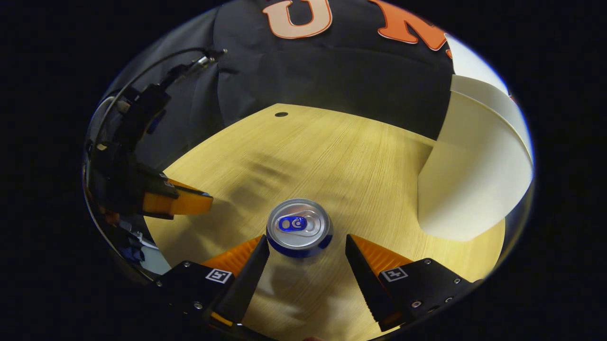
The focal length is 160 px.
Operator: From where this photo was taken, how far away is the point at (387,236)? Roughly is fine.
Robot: 23 centimetres
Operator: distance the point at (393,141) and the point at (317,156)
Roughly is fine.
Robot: 27 centimetres
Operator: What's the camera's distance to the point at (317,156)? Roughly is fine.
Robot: 40 centimetres
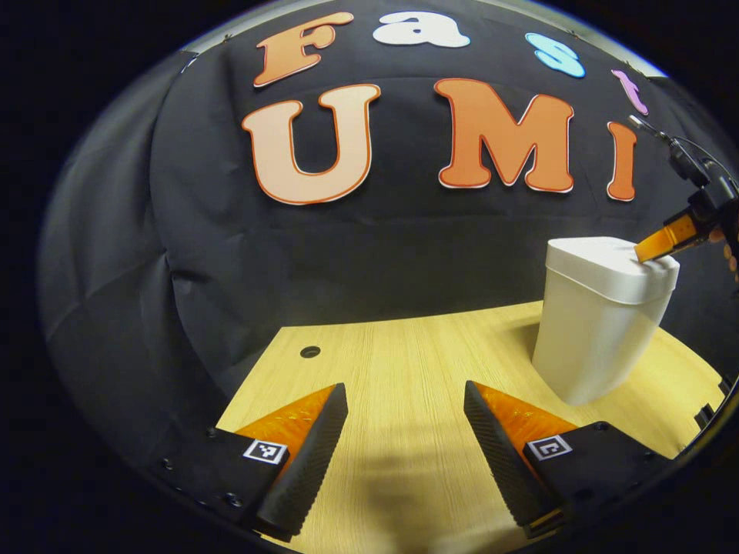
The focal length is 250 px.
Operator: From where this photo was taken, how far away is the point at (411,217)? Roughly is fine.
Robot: 50 centimetres
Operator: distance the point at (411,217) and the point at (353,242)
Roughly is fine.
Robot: 14 centimetres
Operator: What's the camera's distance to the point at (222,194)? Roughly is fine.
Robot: 48 centimetres
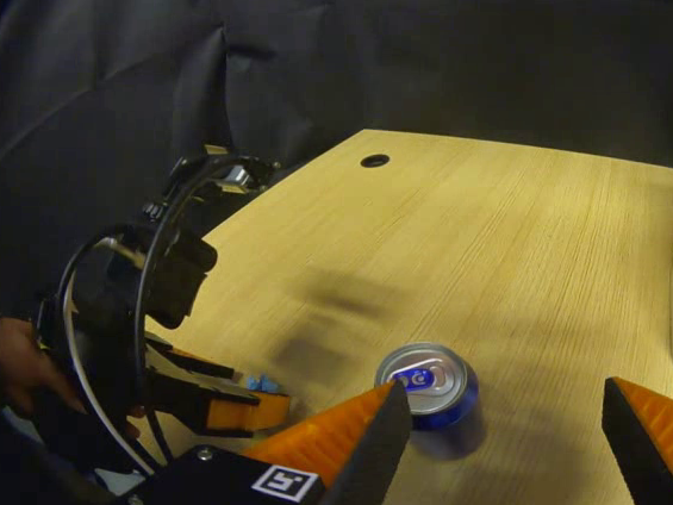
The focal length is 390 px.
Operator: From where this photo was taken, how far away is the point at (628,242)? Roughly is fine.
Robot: 38 centimetres
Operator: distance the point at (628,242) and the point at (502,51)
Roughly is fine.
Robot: 38 centimetres
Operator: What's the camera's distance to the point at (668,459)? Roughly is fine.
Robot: 6 centimetres
